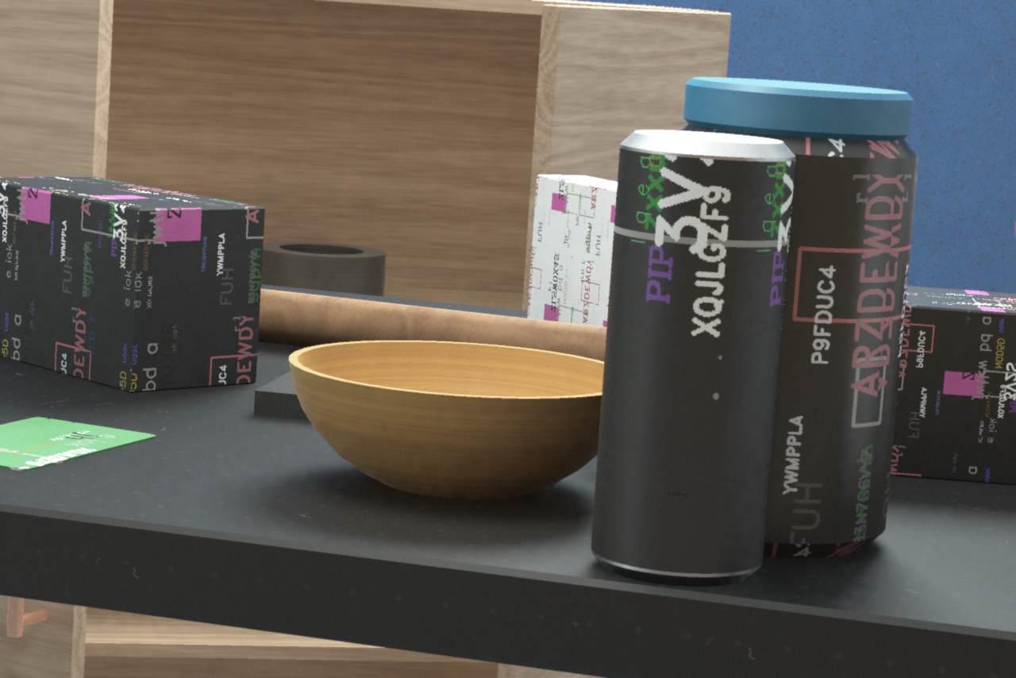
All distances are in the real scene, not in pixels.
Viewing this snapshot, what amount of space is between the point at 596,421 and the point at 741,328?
115 mm

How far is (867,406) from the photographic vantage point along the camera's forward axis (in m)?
0.81

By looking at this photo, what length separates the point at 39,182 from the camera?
1112 millimetres

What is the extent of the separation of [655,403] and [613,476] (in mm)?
28

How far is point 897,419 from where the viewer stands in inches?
37.78

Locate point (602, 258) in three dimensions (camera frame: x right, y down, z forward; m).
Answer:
(0.045, -0.039, 1.223)

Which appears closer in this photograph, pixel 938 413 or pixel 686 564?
pixel 686 564

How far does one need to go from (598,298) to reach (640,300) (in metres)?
0.47

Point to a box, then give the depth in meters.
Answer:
(129,283), 1.030 meters

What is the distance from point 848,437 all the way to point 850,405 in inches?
0.40

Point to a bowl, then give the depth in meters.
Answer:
(452, 425), 0.831 meters

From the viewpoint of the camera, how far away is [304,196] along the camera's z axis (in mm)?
2382

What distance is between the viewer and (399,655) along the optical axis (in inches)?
86.19

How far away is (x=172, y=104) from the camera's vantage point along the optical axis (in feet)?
7.70

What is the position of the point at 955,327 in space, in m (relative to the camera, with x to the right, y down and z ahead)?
(0.169, -0.004, 0.953)

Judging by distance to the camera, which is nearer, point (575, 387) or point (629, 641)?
point (629, 641)

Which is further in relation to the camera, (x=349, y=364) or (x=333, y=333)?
(x=333, y=333)

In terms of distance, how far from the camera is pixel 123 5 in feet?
7.63

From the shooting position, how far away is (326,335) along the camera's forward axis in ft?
3.84
